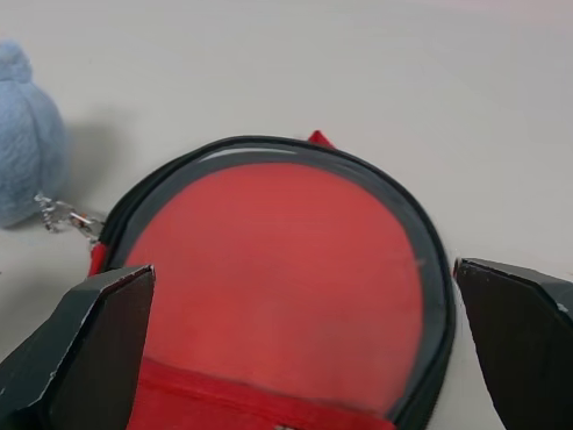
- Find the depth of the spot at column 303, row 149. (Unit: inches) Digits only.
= 10.9
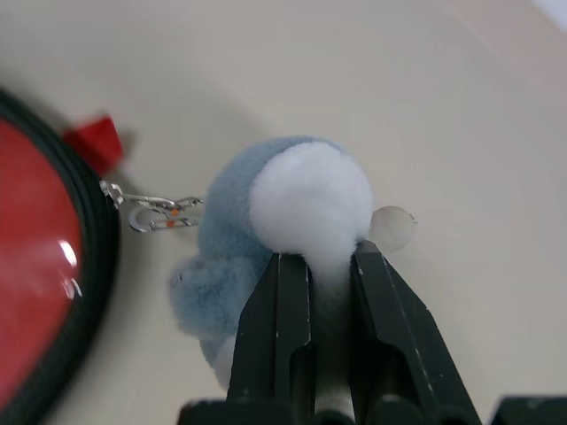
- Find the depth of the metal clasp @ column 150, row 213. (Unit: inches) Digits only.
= 6.6
